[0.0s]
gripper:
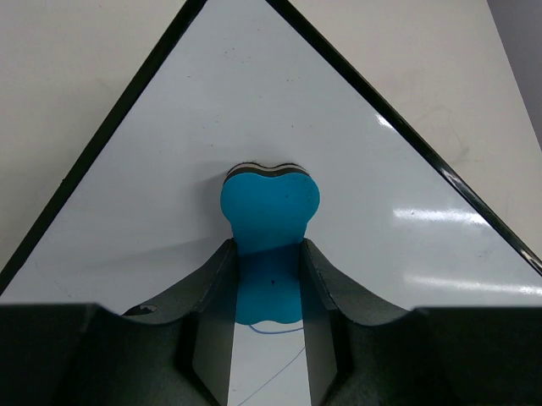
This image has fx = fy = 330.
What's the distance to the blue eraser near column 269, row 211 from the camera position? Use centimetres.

Around 12.5 centimeters

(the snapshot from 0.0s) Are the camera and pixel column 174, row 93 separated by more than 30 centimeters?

Nope

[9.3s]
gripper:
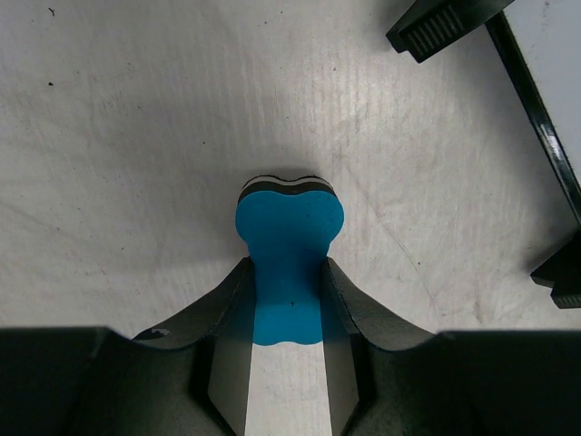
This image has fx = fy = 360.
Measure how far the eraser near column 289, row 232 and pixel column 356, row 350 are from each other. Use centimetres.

Around 6.6 centimeters

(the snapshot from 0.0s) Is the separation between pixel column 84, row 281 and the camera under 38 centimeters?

Yep

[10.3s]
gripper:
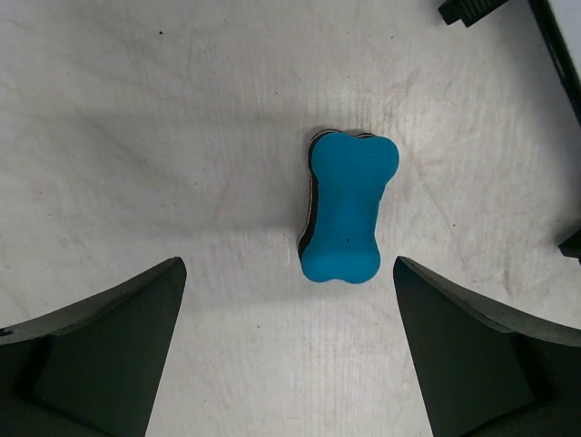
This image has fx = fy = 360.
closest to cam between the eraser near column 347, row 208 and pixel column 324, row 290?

The eraser near column 347, row 208

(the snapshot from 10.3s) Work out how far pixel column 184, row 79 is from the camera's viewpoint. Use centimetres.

Around 15.6 centimeters

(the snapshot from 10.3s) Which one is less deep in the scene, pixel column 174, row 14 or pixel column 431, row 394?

Pixel column 431, row 394

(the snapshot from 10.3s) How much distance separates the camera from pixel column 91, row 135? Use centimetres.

Around 16.1 centimeters

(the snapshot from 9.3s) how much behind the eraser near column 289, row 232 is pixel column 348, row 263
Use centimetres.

Around 4.4 centimeters

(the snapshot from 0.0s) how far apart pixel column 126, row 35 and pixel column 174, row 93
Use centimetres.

Around 14.8 centimeters

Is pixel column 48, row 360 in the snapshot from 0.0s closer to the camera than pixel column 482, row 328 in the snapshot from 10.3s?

Yep

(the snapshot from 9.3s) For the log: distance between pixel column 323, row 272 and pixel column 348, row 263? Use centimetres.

Around 4.5 centimeters

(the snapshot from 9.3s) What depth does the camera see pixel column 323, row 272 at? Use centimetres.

Around 12.7 centimeters

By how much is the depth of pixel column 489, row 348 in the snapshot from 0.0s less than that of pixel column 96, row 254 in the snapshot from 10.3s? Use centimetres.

14.8 centimeters

